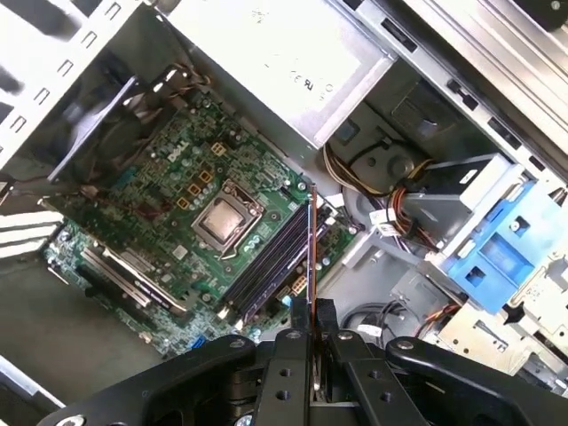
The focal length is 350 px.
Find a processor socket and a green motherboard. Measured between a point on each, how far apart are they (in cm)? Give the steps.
Processor socket: pixel (233, 212), depth ≈ 36.9 cm
Green motherboard: pixel (201, 201), depth ≈ 37.1 cm
Difference across the image ≈ 3.6 cm
Depth difference = 37.1 − 36.9 = 0.2 cm
Total distance = √(difference across the image² + depth difference²) = √(3.6² + 0.2²) = 3.6 cm
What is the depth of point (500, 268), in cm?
23.0
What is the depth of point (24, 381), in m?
0.224
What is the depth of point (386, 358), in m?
0.110
